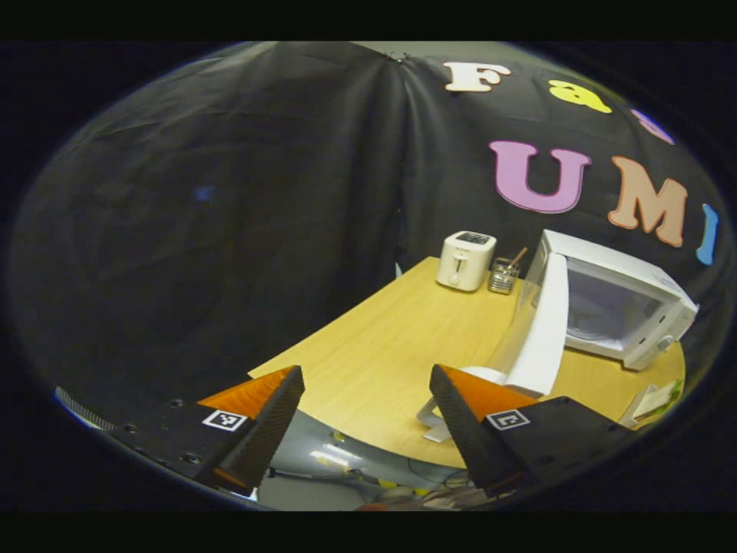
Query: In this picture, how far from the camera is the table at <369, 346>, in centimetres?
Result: 42.6 cm
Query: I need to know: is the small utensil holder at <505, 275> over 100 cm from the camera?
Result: no
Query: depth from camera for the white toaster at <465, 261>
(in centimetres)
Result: 58.8 cm
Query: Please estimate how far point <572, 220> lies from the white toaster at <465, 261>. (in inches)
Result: 15.9 in
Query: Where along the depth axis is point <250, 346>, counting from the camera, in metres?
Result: 0.569 m
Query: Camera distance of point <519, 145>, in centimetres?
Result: 54.4 cm
